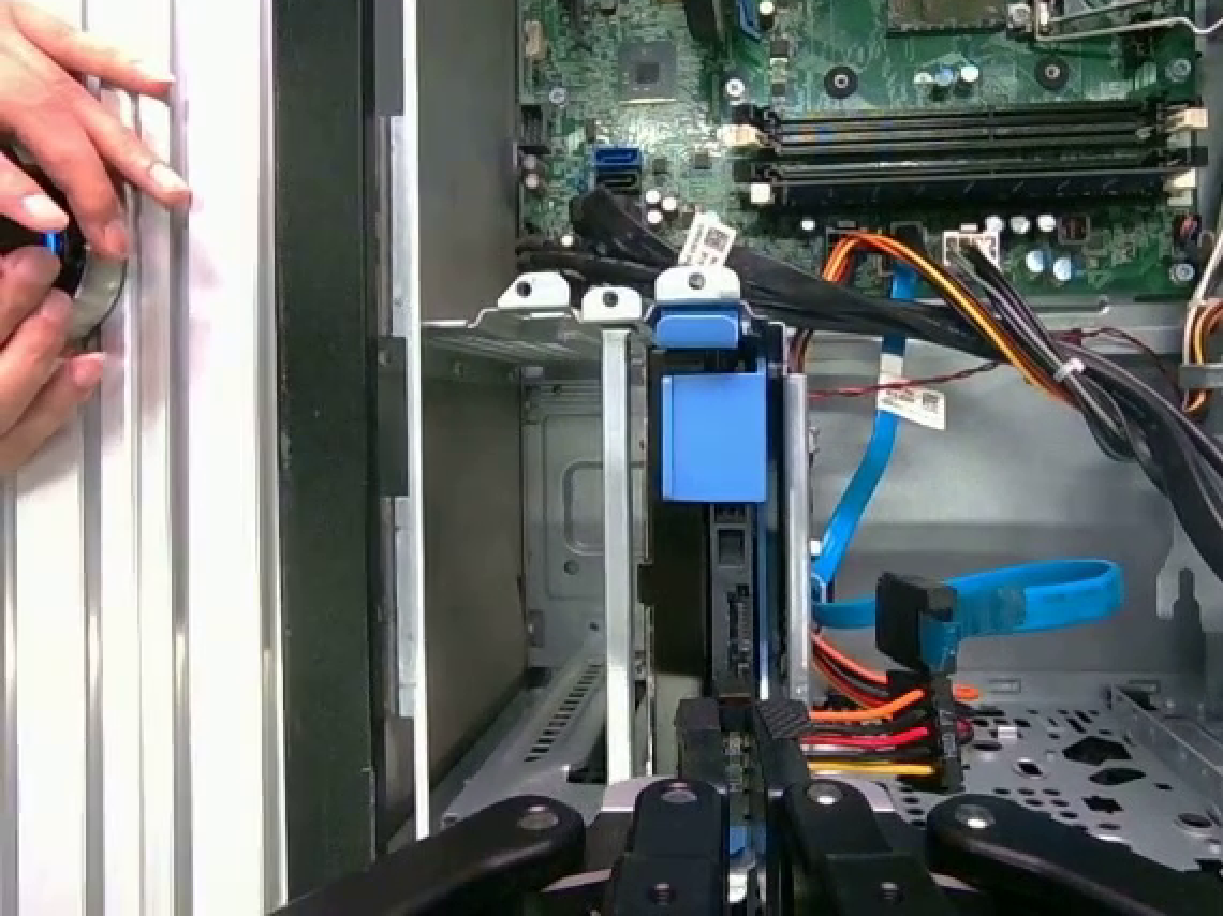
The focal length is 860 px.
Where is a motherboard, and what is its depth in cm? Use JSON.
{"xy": [803, 63], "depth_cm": 31.3}
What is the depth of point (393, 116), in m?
0.170
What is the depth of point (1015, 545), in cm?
32.4
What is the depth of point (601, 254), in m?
0.273
